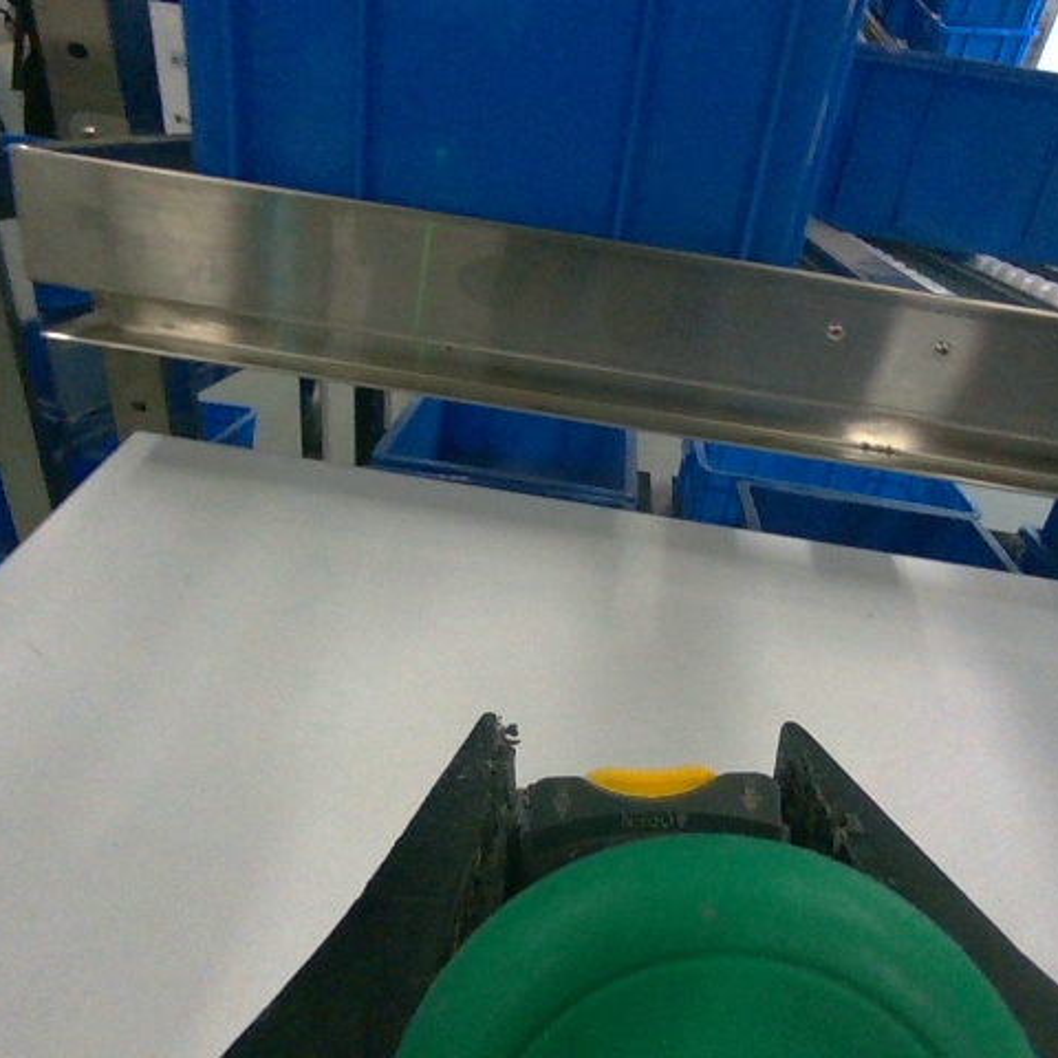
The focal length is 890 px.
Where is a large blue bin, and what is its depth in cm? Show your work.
Location: (653, 122)
Opposite edges: (195, 132), (827, 132)
Span in the image = 827 - 195 = 632 px
Actual span: about 32.4 cm
Distance from the camera = focal length * actual span / span in the image = 890 * 32.4 / 632 = 45.6 cm
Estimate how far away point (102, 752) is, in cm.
38.4
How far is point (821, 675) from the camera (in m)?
0.486
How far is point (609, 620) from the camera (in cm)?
49.8
